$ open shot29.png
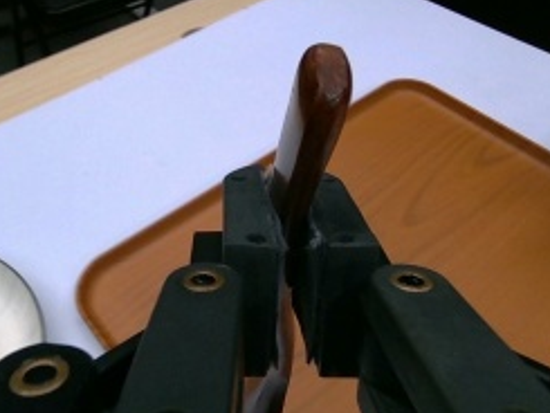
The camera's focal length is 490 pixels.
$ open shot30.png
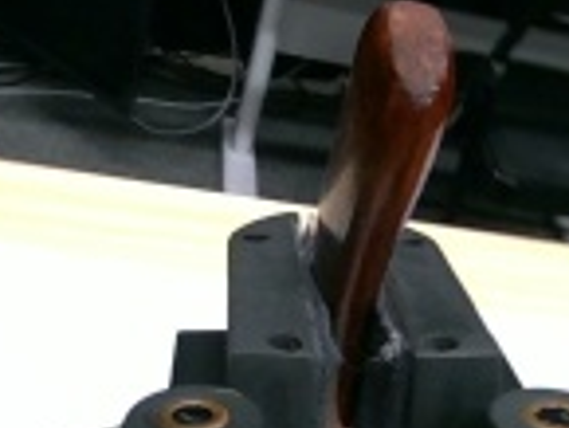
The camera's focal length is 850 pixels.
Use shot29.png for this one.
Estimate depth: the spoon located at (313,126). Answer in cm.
7.9
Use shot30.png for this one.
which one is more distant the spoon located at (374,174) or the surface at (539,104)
surface at (539,104)
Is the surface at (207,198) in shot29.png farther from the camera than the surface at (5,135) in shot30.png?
No.
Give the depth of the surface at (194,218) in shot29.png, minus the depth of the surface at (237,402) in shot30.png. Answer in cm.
28.5
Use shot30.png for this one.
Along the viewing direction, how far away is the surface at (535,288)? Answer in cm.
45.3
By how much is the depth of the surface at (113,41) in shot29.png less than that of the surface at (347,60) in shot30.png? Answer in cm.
114.7
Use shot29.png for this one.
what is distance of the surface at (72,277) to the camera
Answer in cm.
32.7
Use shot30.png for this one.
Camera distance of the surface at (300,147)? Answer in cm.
190.2
